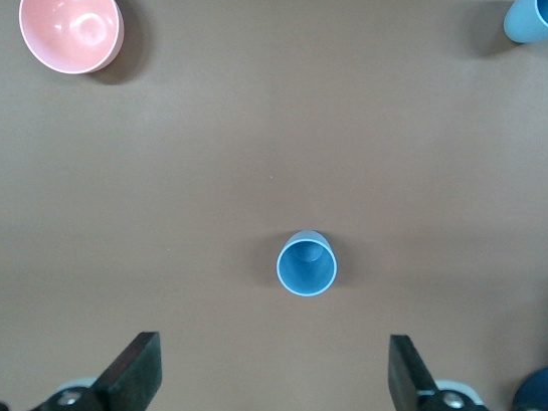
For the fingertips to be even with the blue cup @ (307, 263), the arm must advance 42.9 centimetres.
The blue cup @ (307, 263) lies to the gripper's right.
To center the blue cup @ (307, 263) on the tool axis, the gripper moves 1.9 centimetres right and 8.5 centimetres down.
